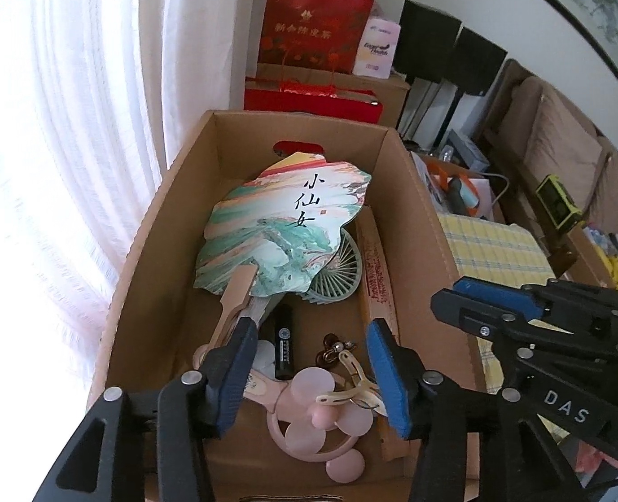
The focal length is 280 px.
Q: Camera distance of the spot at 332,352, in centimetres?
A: 23.7
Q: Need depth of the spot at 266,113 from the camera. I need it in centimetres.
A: 29.7
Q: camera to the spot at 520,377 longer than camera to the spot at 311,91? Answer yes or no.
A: No
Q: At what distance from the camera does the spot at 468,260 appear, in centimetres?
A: 35.1
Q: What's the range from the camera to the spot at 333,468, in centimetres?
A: 17.3
